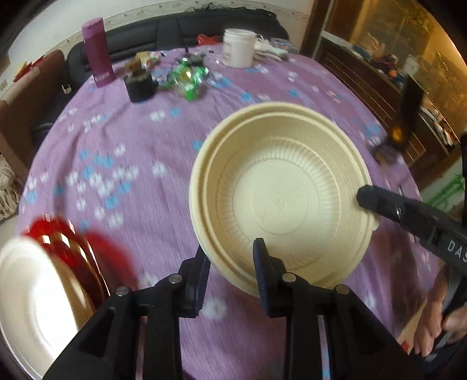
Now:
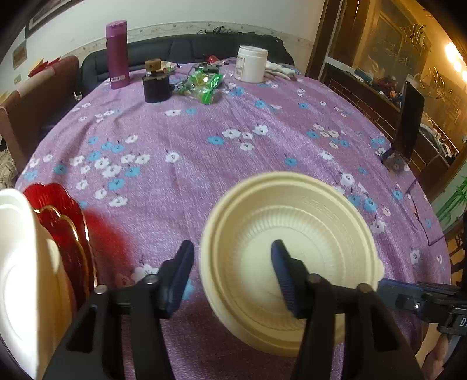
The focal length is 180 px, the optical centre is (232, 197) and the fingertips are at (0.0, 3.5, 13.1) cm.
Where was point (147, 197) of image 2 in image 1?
[140, 215]
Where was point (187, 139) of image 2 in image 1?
[172, 147]
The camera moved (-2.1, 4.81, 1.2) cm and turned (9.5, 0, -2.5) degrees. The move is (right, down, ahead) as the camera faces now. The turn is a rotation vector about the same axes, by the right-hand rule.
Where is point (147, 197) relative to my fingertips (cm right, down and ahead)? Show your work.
Same point in image 1: (140, 215)
Lens distortion: noticeable, but triangulation still works here
Corrected for the turn = (140, 215) rotated by (-9.5, 0, 2.5) degrees = (136, 242)
Parallax in y = 242 − 197 = 45 px
Pixels from centre = 242 − 197 = 45 px
Depth = (focal length × move down − pixels from centre × move ahead) / parallax = (180 × 4.81 − 45 × 1.2) / 45 = (865.8 − 54) / 45 = 811.8 / 45 = 18.0 cm
Right of the camera ≈ -9.3 cm
Down from the camera ≈ 0.1 cm
From the fingertips = (right, down, depth) − fingertips = (-9.3, 0.1, 18.0) − (0.0, 3.5, 13.1) = (-9.3, -3.4, 4.9) cm
Is that point where the fingertips would close? no
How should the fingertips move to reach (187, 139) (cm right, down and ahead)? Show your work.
Same point in image 1: (172, 147)
Lens distortion: small
Corrected for the turn = (172, 147) rotated by (-9.5, 0, 2.5) degrees = (175, 176)
Parallax in y = 176 − 139 = 37 px
Pixels from centre = 176 − 197 = -21 px
Depth = (focal length × move down − pixels from centre × move ahead) / parallax = (180 × 4.81 − (-21) × 1.2) / 37 = (865.8 − (-25.2)) / 37 = 891 / 37 = 24.1 cm
Right of the camera ≈ -6.5 cm
Down from the camera ≈ -8.2 cm
From the fingertips = (right, down, depth) − fingertips = (-6.5, -8.2, 24.1) − (0.0, 3.5, 13.1) = (-6.5, -11.7, 11.0) cm
Is that point where the fingertips would close? no
